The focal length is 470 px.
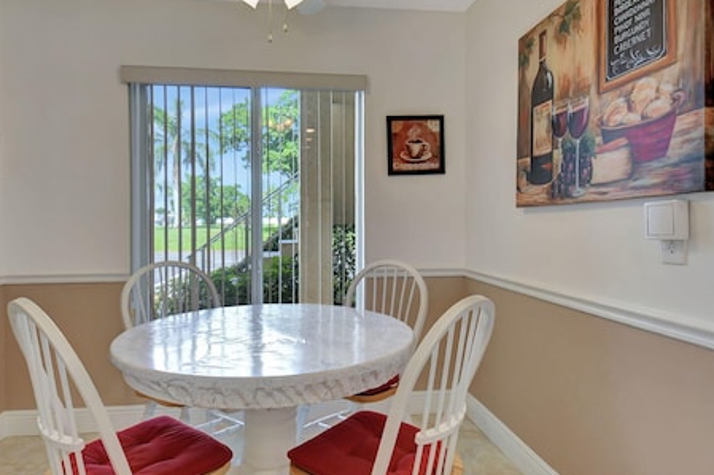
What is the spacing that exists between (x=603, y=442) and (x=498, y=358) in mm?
811

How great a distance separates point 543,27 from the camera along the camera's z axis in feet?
6.57

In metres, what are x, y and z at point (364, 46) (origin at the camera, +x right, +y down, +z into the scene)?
(0.04, -1.12, 2.78)

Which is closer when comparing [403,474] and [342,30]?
[403,474]

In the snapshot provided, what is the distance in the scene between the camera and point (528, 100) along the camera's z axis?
210 cm

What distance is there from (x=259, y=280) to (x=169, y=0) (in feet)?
5.39

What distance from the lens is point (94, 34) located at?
256 centimetres

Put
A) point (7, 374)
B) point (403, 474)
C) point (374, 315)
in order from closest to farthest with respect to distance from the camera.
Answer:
point (403, 474) → point (374, 315) → point (7, 374)

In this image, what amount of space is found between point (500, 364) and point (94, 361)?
2.20 meters

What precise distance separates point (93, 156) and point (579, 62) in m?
2.42

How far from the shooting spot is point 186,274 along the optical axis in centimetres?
261

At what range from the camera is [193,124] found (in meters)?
2.68

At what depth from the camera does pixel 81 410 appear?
253 cm

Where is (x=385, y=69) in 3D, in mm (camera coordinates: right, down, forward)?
(167, -993, 2801)

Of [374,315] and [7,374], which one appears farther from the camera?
[7,374]

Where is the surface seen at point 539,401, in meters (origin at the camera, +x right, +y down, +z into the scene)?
(0.80, 0.72, 2.04)

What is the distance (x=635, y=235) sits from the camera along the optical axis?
1.50 m

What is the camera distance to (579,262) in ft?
5.86

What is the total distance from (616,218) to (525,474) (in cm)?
125

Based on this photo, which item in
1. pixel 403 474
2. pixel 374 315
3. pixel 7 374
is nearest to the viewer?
pixel 403 474

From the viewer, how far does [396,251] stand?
281 centimetres

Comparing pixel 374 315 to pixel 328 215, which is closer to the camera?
pixel 374 315

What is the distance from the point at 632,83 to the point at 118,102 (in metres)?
2.44
